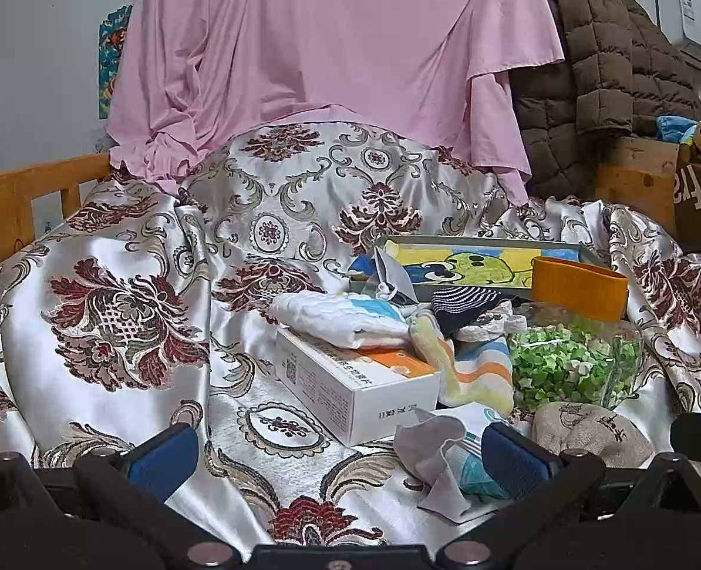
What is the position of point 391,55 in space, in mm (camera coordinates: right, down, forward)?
(124, -682, 1175)

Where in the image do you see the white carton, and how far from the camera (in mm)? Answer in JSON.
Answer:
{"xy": [356, 379], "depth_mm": 294}

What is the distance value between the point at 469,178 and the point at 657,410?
66.0 cm

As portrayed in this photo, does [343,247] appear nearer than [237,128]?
Yes

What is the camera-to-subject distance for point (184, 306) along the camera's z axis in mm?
413

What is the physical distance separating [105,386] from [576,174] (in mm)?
994

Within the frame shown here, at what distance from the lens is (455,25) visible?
3.769ft

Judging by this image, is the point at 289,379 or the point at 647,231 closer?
the point at 289,379

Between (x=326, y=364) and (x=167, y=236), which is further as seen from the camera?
(x=167, y=236)

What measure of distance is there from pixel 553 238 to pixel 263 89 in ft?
2.911

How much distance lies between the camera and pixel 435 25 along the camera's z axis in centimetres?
115.4

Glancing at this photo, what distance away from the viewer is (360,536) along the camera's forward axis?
19.6 cm

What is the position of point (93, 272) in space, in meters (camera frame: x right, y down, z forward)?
(-0.229, -0.015, 0.346)

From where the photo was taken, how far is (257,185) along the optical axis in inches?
30.41

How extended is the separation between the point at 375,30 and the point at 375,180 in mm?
640

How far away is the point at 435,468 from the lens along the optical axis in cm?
23.2

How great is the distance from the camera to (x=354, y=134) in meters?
0.928

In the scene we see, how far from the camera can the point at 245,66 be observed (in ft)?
3.762
